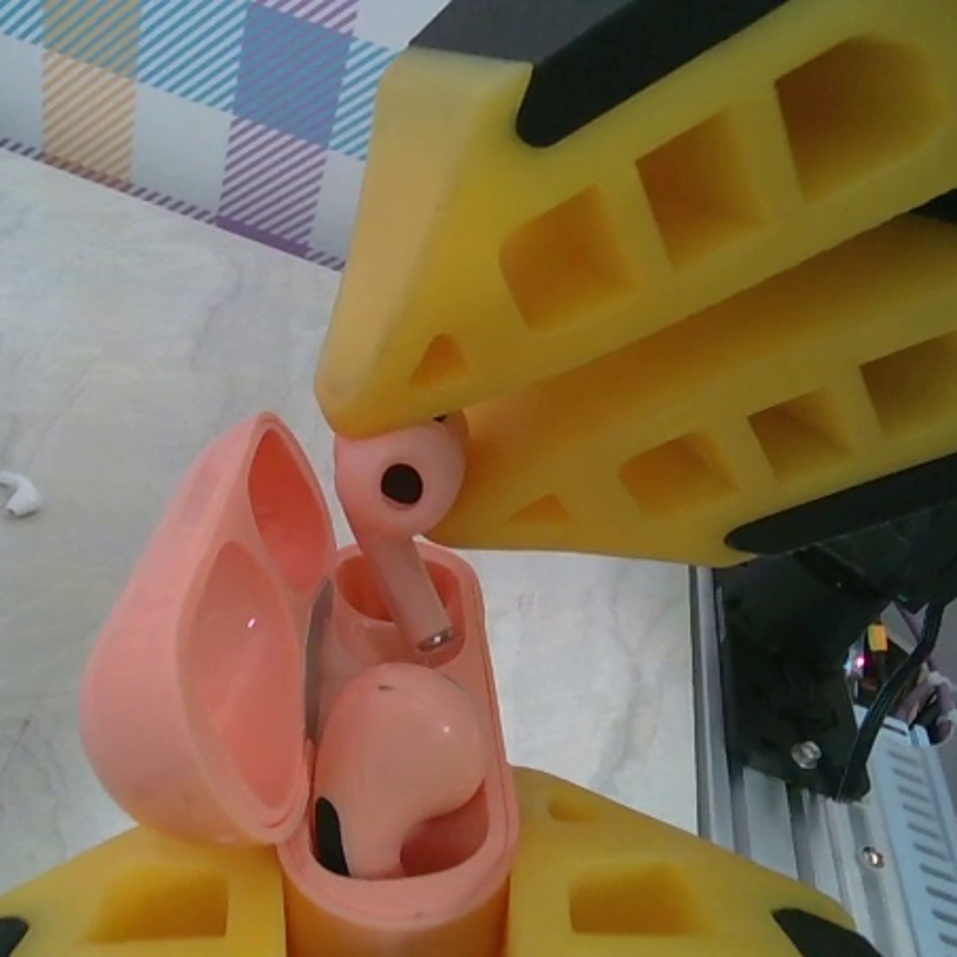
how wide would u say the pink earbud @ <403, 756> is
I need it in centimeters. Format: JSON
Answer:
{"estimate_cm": 1.3}
